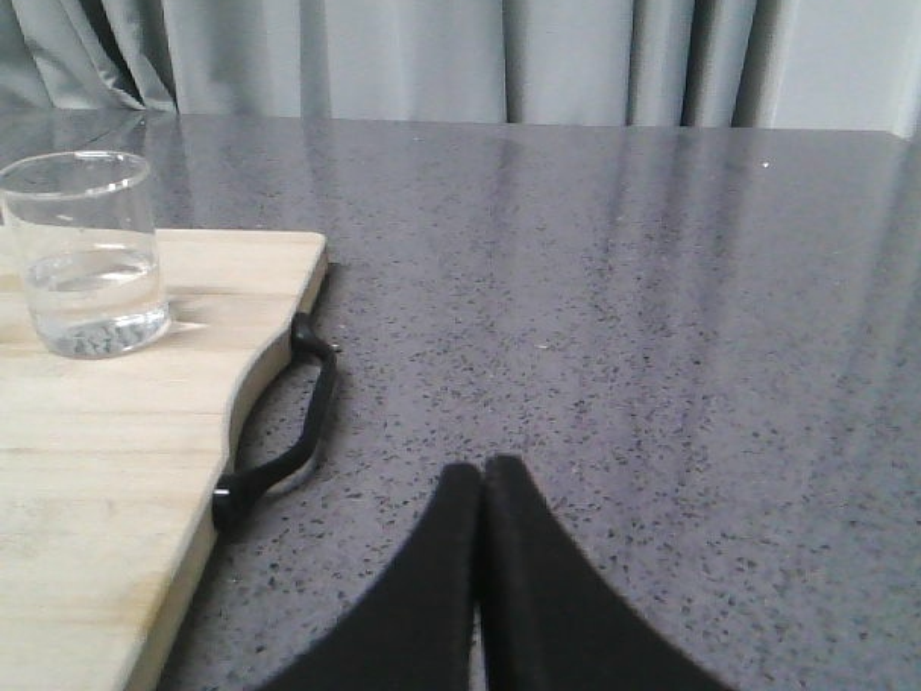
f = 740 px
1. How far is the black handle at pixel (237, 492) from the end effector fingertips in cm?
11.0 cm, roughly.
